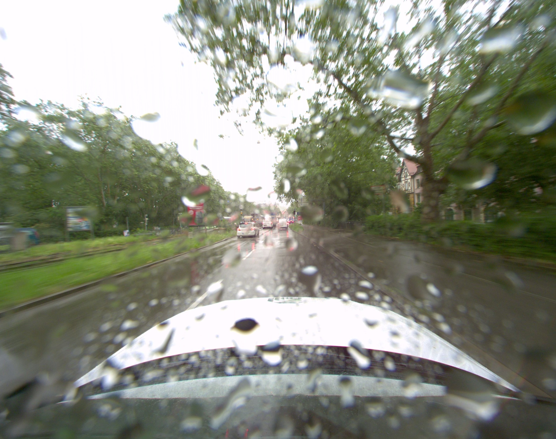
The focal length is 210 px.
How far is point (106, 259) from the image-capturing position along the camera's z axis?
7.37 metres

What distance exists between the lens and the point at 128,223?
43030 mm

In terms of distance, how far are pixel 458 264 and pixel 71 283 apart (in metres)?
10.1

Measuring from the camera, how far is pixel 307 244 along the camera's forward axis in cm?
3620

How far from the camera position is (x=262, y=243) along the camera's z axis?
14.0 metres

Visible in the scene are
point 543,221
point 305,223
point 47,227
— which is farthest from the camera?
point 305,223

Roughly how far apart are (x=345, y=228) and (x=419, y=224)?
1301cm

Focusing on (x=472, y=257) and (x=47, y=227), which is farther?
(x=47, y=227)

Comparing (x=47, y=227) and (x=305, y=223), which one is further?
(x=305, y=223)

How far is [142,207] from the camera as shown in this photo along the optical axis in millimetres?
47740

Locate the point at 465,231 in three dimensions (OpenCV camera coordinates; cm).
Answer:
(664, 47, 752)

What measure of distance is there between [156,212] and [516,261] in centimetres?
5242

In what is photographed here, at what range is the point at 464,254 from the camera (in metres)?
7.00

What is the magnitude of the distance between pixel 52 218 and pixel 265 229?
32.0 metres

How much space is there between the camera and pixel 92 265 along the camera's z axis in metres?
6.49

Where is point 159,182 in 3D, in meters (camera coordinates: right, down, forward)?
(-22.69, -6.51, 38.42)

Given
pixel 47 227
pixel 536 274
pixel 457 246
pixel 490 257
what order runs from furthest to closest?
pixel 47 227 > pixel 457 246 > pixel 490 257 > pixel 536 274

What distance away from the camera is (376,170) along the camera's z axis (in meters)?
23.3

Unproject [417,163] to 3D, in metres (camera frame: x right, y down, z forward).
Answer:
(6.36, -2.55, 9.77)

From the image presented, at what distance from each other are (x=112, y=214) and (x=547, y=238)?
4563 centimetres

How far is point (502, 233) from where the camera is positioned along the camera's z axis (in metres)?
6.24

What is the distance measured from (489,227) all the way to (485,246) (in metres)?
0.72

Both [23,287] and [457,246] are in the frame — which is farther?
[457,246]
